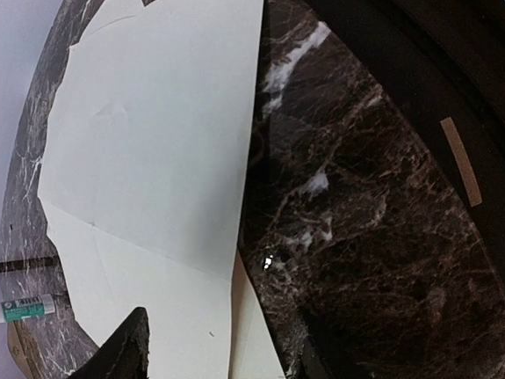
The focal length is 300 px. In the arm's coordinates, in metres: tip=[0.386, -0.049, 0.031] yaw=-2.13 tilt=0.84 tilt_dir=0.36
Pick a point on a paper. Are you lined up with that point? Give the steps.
Paper: at (143, 171)
Going straight down, the gripper lands at: (255, 302)
Offset right in the image ~ -0.068 m
Offset up in the image ~ 0.052 m
Image right, in the arm's axes = (cos(yaw), sin(yaw)) = (cos(-2.13), sin(-2.13)) = (-0.531, -0.848)
Image up, in the arm's axes = (-sin(yaw), cos(yaw)) = (0.848, -0.531)
Move = offset right * image right + offset up * image up = -0.068 * (-0.531, -0.848) + 0.052 * (0.848, -0.531) = (0.080, 0.030) m
Target = tip + move = (0.386, -0.049) + (0.080, 0.030) = (0.466, -0.019) m
Length of the move = sqrt(0.080**2 + 0.030**2) = 0.085 m
Lined up (within 0.02 m)? 0.085 >= 0.02, so no
